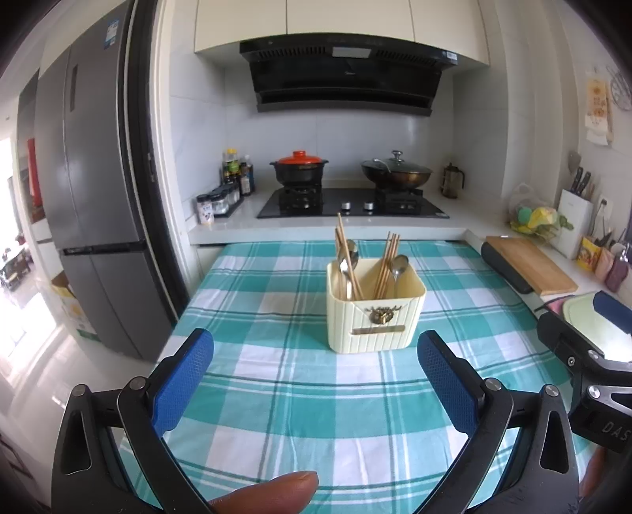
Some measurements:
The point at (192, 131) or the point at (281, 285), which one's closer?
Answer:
The point at (281, 285) is in front.
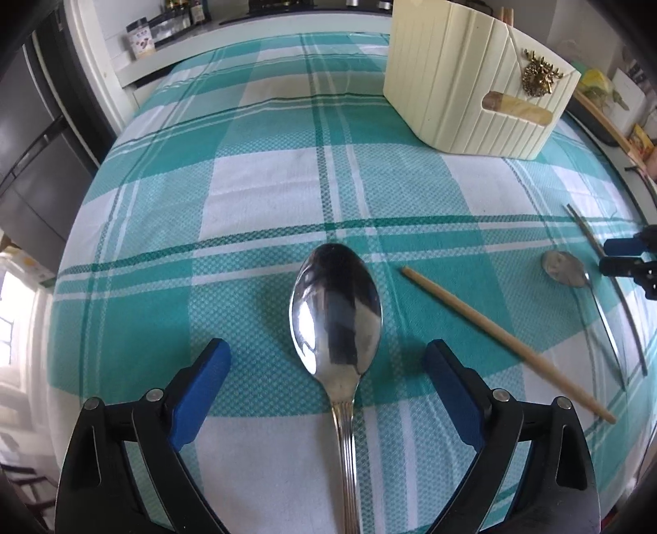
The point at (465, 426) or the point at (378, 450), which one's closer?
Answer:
The point at (465, 426) is in front.
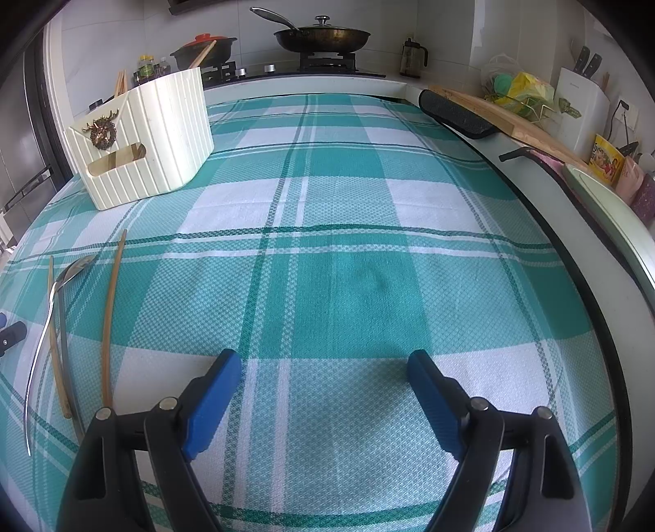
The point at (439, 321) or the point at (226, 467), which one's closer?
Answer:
The point at (226, 467) is in front.
